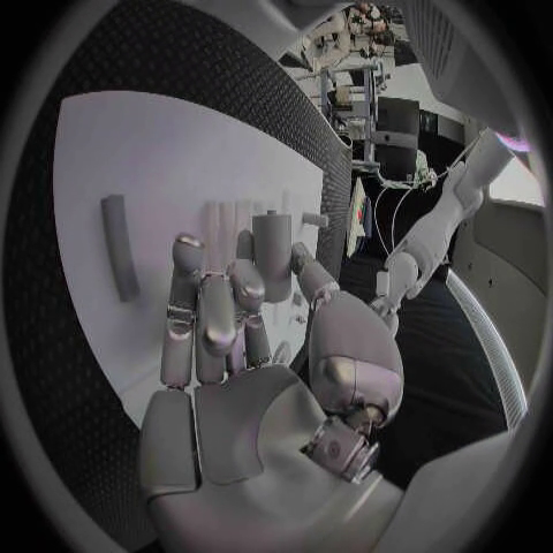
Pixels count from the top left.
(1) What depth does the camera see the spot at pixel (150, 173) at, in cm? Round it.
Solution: 8
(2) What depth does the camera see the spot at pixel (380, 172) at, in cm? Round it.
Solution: 91
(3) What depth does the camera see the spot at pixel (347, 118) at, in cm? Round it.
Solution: 82
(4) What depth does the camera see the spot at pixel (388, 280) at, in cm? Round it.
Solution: 31
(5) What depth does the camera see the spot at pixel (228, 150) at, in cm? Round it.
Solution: 12
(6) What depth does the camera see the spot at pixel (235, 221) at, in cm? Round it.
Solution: 15
